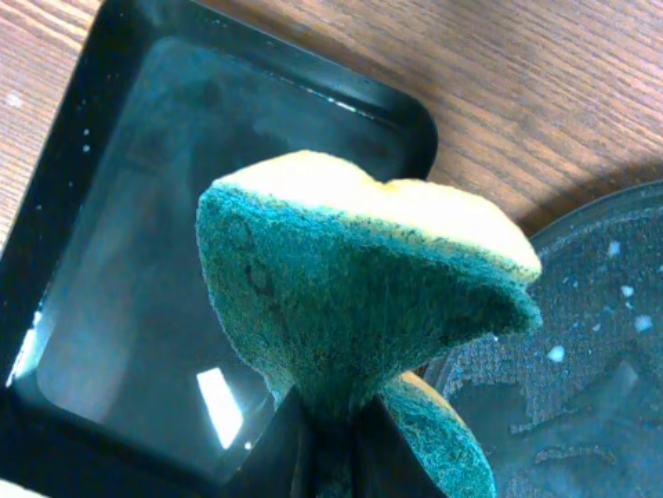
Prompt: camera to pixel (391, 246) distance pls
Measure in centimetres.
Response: about 7 centimetres

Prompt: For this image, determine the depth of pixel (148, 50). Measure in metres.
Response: about 0.26 metres

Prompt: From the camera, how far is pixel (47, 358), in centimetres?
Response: about 27 centimetres

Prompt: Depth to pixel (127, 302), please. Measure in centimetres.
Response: about 27 centimetres

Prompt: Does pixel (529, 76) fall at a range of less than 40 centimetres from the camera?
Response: yep

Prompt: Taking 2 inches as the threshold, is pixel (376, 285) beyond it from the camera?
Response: yep

